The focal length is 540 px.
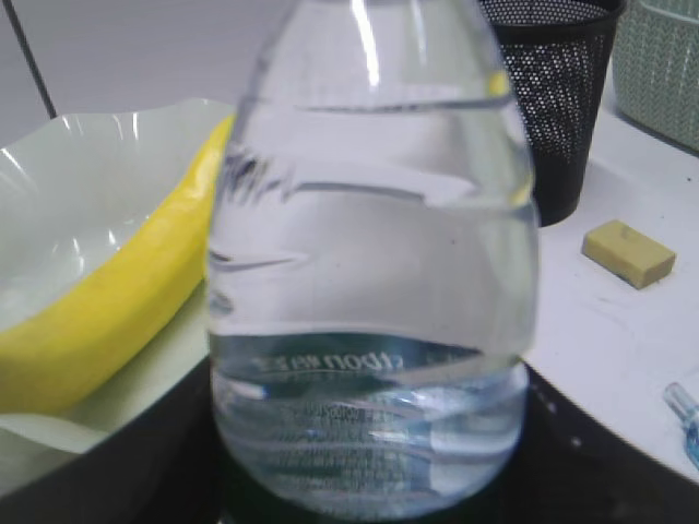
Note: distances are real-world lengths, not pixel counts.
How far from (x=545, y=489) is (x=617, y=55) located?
0.339 metres

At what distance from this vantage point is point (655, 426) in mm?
179

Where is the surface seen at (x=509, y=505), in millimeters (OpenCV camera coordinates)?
(29, 48, 98)

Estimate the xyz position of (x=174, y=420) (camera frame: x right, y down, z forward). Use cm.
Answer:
(-2.8, 2.8, 8.6)

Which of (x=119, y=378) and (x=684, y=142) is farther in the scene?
(x=684, y=142)

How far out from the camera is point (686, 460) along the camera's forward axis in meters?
0.169

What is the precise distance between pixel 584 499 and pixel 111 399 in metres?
0.178

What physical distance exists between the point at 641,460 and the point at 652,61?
313 mm

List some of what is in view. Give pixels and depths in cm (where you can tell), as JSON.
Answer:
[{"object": "pen holder", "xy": [552, 98], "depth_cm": 23.4}, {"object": "water bottle", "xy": [371, 218]}]

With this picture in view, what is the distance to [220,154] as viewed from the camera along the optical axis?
0.243 m

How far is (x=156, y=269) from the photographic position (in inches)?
8.21

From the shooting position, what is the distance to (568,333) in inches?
8.39

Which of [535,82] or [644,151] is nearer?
[535,82]

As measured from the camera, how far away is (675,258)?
0.233 m

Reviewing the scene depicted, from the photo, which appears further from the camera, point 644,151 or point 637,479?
point 644,151

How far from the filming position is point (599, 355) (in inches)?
8.03

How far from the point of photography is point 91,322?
18.4cm

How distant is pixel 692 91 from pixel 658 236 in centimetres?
10.4
